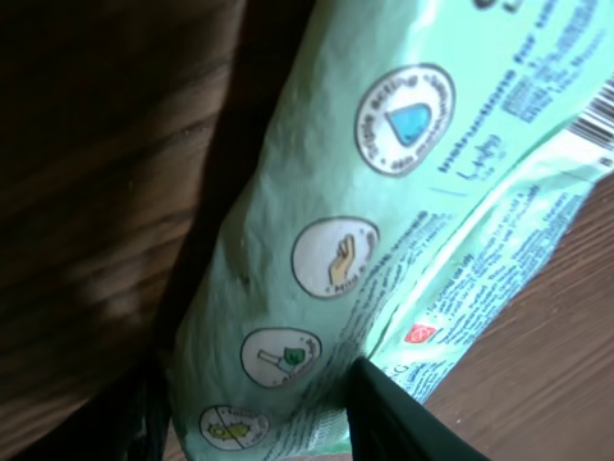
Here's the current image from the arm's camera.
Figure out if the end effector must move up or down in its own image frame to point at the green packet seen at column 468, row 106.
up
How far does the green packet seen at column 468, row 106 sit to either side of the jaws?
right: 1.4 in
